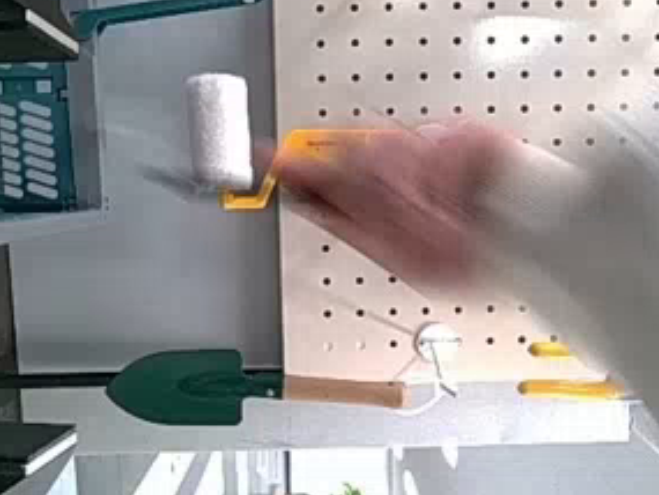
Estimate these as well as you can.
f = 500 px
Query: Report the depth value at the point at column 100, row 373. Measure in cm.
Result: 44.1 cm.
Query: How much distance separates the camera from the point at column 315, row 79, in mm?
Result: 420 mm.
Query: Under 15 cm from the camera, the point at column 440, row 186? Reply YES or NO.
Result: NO.
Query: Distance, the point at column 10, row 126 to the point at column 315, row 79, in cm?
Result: 22.9 cm.
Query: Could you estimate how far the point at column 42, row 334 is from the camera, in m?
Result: 0.470 m.
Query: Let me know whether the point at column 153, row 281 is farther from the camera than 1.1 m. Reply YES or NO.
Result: NO.
